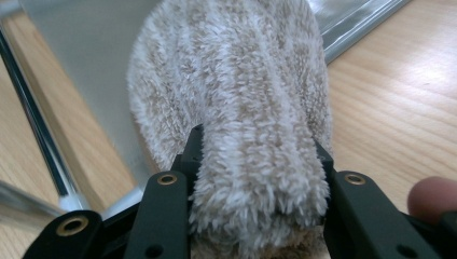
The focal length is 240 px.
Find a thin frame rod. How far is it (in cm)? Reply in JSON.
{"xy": [32, 124], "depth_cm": 15.3}
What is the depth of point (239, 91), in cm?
8.6
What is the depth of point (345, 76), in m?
0.156
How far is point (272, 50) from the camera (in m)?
0.097
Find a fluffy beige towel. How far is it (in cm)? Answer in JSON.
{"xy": [237, 81], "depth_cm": 8.8}
